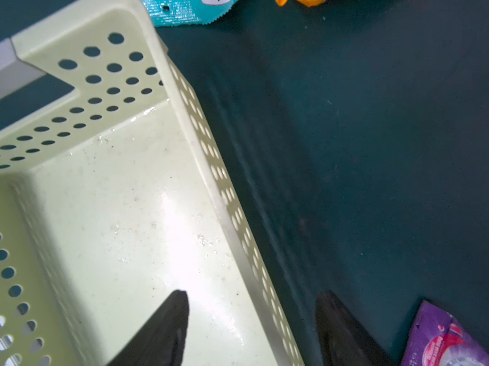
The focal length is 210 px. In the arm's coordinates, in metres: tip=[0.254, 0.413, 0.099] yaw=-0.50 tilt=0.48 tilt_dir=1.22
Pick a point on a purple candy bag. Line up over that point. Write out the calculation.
Purple candy bag: pixel (442, 352)
Going straight down, the gripper lands at: (248, 304)
Error right in the picture: about 0.136 m
Error up in the picture: about -0.063 m
Picture right, in the arm's axes = (cos(yaw), sin(yaw)) = (cos(-0.50), sin(-0.50)) = (0.878, -0.479)
Picture up, in the arm's axes = (-sin(yaw), cos(yaw)) = (0.479, 0.878)
Move = error right * picture right + error up * picture up = 0.136 * (0.878, -0.479) + (-0.063) * (0.479, 0.878) = (0.089, -0.120) m
Goal = tip + move = (0.254, 0.413) + (0.089, -0.120) = (0.343, 0.293) m
Length of the move = sqrt(0.089^2 + (-0.120)^2) = 0.149 m
Lined up to begin with (within 0.02 m)? 0.149 >= 0.02, so no
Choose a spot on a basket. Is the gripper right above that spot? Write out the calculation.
Basket: pixel (92, 216)
Going straight down, the gripper lands at: (248, 304)
Error right in the picture: about -0.149 m
Error up in the picture: about 0.024 m
Picture right, in the arm's axes = (cos(yaw), sin(yaw)) = (cos(-0.50), sin(-0.50)) = (0.878, -0.479)
Picture up, in the arm's axes = (-sin(yaw), cos(yaw)) = (0.479, 0.878)
Move = error right * picture right + error up * picture up = -0.149 * (0.878, -0.479) + 0.024 * (0.479, 0.878) = (-0.119, 0.092) m
Goal = tip + move = (0.254, 0.413) + (-0.119, 0.092) = (0.135, 0.505) m
Length of the move = sqrt((-0.119)^2 + 0.092^2) = 0.150 m
Lined up (within 0.02 m)? 0.150 >= 0.02, so no
